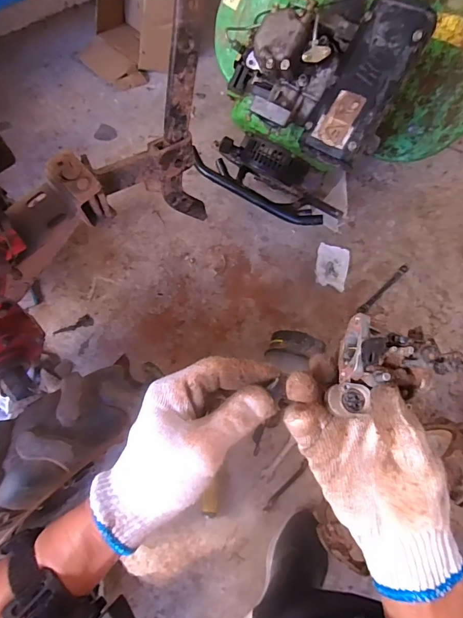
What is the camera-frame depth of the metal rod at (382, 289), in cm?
99.0
